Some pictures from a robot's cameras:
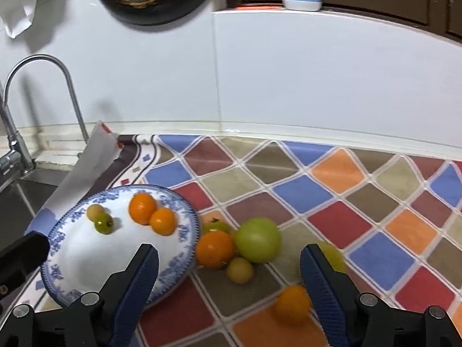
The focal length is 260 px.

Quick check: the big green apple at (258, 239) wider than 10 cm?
No
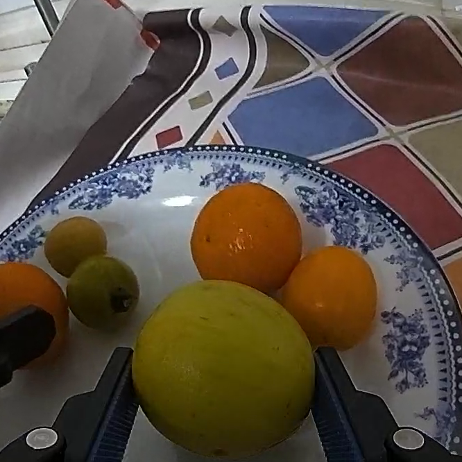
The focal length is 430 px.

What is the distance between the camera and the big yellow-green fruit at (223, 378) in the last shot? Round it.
About 10 cm
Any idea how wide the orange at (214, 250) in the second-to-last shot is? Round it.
About 4 cm
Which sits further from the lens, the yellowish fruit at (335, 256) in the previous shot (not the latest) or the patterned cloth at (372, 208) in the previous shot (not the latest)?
The patterned cloth
